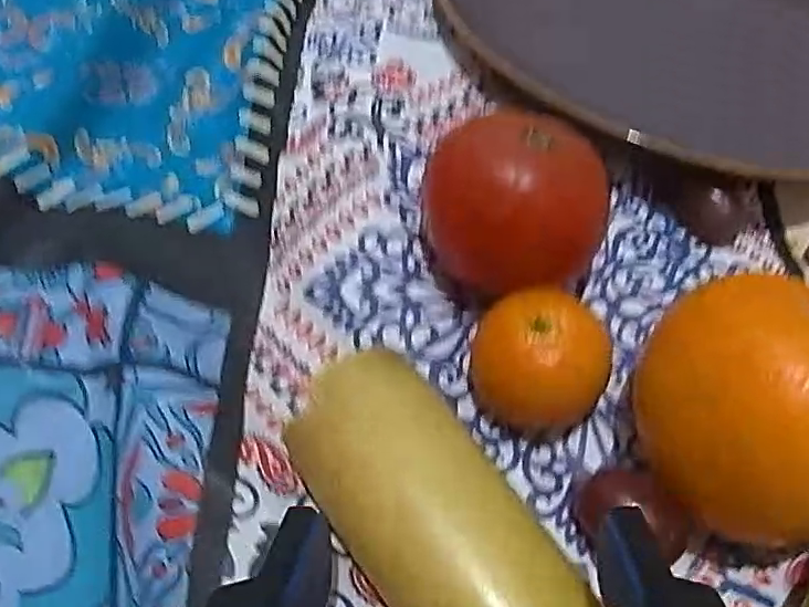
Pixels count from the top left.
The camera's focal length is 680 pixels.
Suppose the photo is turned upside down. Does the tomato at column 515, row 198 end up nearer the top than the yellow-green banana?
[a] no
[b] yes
a
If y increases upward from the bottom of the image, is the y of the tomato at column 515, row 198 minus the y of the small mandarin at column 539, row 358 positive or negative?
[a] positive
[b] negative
a
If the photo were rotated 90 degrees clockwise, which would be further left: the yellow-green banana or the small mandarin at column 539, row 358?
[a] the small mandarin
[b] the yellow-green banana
b
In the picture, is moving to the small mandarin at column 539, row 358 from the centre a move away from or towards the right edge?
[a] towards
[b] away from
a
